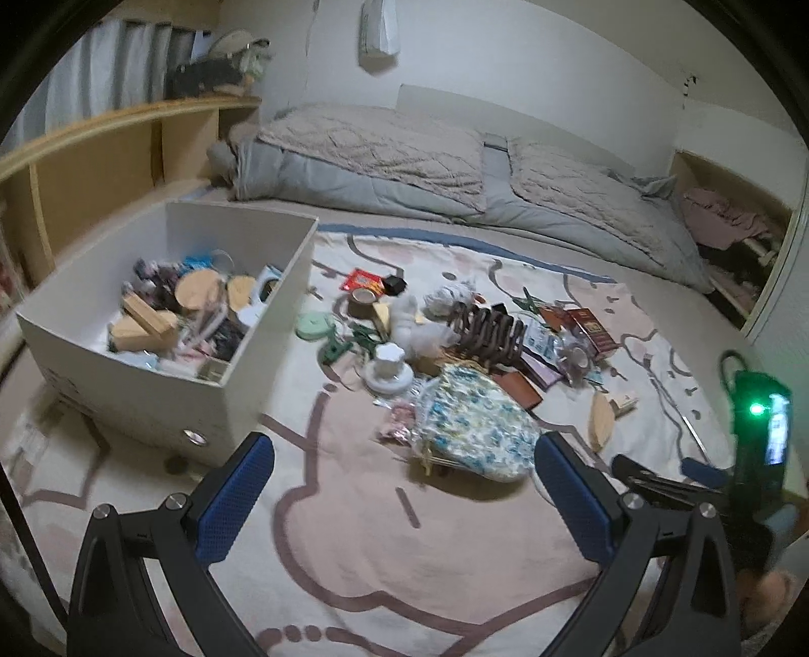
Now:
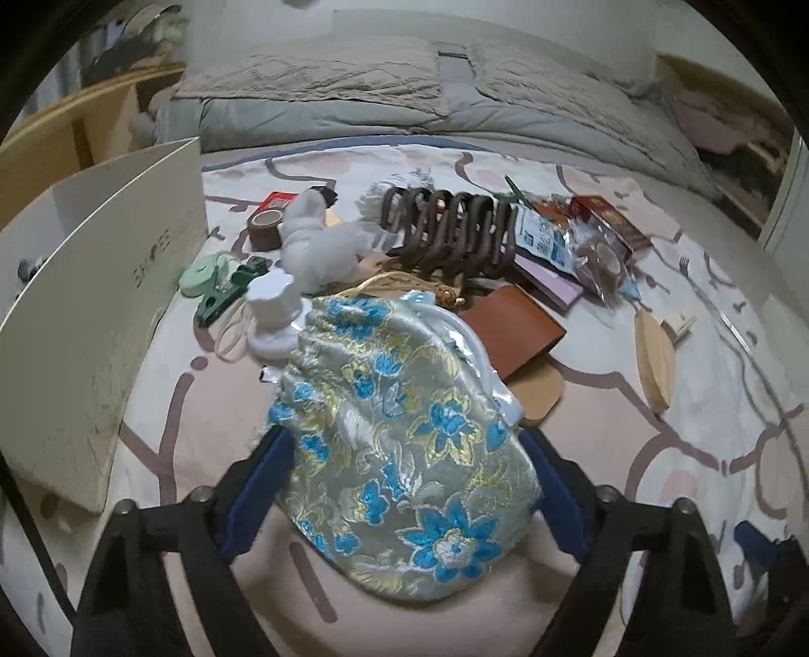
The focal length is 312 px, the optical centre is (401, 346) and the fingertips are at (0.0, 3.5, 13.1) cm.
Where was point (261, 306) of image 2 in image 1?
[387, 363]
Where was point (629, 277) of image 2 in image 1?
[594, 369]
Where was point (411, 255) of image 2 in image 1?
[464, 346]
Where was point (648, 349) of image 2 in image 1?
[595, 415]
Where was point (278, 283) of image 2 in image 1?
[396, 352]
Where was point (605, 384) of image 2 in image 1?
[563, 430]
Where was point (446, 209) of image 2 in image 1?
[486, 320]
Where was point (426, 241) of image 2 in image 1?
[473, 339]
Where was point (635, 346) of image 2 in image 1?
[590, 413]
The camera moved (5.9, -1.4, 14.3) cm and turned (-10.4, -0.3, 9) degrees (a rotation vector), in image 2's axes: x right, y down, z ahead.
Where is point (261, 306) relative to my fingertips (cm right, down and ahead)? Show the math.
Same point in image 1: (387, 363)
Lens distortion: too large to triangulate
Depth ≈ 15.0 cm
Right of the camera ≈ -7.3 cm
Down from the camera ≈ -2.1 cm
Offset = (right, down, depth) - fingertips = (-7.3, -2.1, 15.0) - (0.0, 3.5, 13.1) = (-7.3, -5.6, 1.9) cm
Between the fingers? no
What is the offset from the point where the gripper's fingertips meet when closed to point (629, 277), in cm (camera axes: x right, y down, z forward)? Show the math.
Same point in image 1: (594, 369)
Lens distortion: too large to triangulate
Depth ≈ 23.0 cm
Right of the camera ≈ 21.4 cm
Down from the camera ≈ -6.5 cm
Offset = (right, down, depth) - fingertips = (21.4, -6.5, 23.0) - (0.0, 3.5, 13.1) = (21.4, -10.0, 9.9) cm
Between the fingers? no
